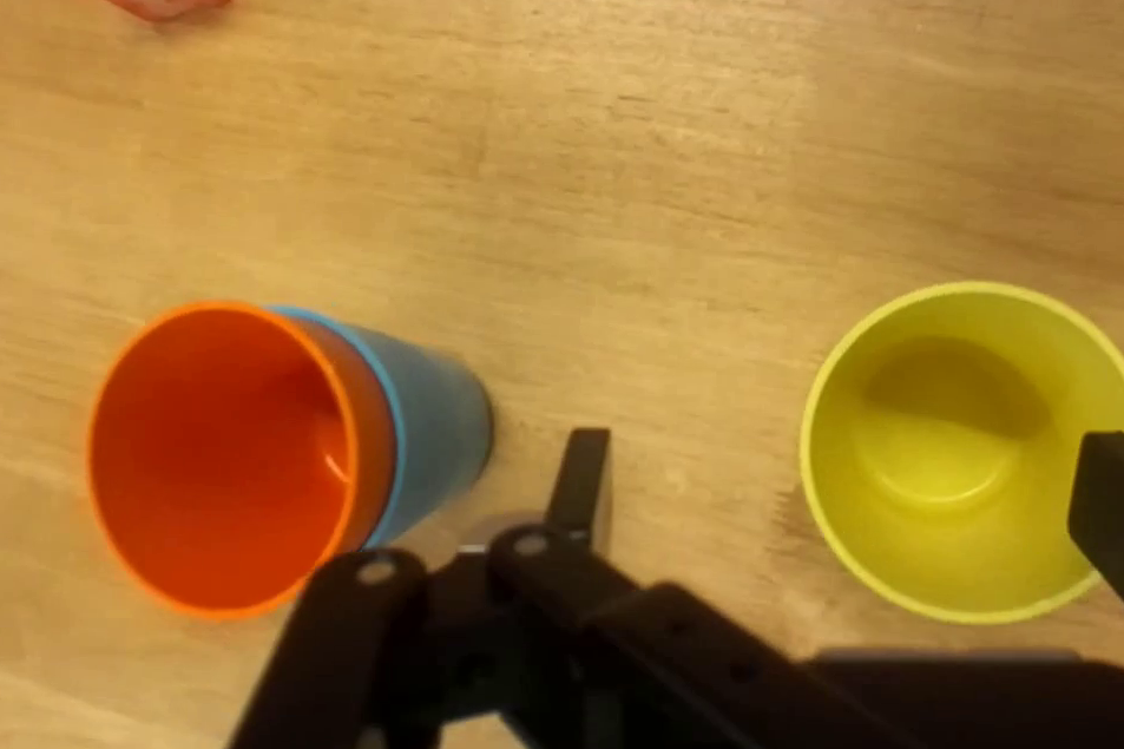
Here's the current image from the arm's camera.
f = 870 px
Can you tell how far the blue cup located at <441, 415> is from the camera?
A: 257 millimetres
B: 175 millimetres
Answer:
A: 257 millimetres
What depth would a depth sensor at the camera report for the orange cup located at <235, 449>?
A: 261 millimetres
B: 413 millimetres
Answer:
A: 261 millimetres
